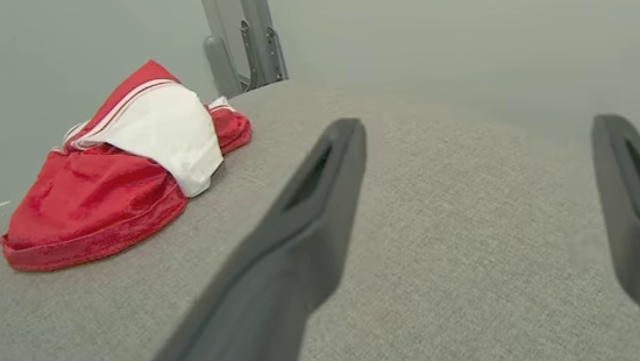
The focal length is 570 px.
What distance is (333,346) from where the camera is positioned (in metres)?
0.34

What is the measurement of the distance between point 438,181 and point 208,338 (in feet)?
1.25

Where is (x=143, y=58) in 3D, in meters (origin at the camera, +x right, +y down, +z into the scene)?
(-0.328, -0.234, 1.167)

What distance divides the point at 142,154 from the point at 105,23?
71.3cm

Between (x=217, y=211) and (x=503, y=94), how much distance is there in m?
0.54

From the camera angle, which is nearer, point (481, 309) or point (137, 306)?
point (481, 309)

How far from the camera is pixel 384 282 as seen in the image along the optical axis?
0.36 meters

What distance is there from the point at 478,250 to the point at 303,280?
0.30 metres

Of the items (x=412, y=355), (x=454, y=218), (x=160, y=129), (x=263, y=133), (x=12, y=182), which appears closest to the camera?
(x=412, y=355)

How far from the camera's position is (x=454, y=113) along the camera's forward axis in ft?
1.77

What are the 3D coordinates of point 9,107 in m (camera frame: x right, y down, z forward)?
(-0.503, -0.127, 1.072)

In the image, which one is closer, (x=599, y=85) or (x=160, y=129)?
(x=160, y=129)

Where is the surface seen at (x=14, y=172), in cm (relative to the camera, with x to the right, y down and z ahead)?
(-50.7, -2.0, 111.6)

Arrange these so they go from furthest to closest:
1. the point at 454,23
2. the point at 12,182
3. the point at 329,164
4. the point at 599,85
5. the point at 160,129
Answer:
1. the point at 12,182
2. the point at 454,23
3. the point at 599,85
4. the point at 160,129
5. the point at 329,164

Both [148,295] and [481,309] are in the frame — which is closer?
[481,309]

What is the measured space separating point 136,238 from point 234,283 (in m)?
0.40

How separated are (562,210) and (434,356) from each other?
0.14m

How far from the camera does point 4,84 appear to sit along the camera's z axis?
1.05 meters

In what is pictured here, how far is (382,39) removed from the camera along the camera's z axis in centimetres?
101.2

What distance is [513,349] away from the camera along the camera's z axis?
0.986 ft

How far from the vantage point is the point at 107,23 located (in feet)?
3.63

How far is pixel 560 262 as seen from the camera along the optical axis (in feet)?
1.12

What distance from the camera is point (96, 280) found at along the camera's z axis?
17.49 inches
